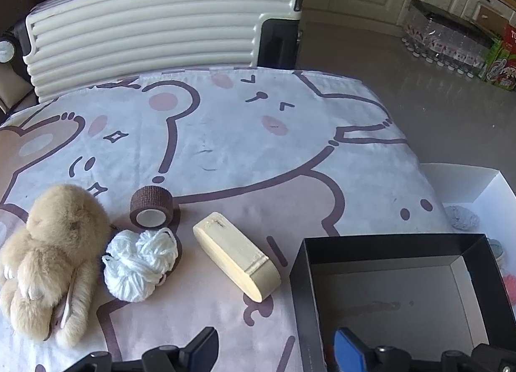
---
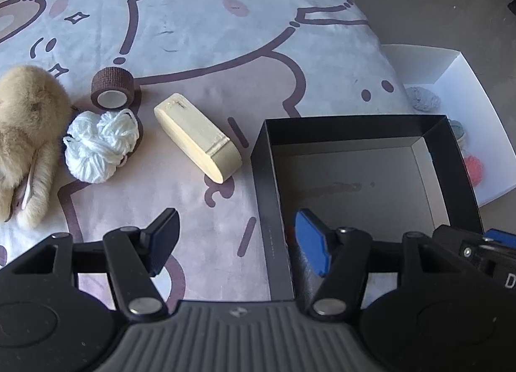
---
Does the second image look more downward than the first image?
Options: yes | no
yes

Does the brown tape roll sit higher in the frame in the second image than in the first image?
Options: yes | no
yes

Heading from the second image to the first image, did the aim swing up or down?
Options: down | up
up

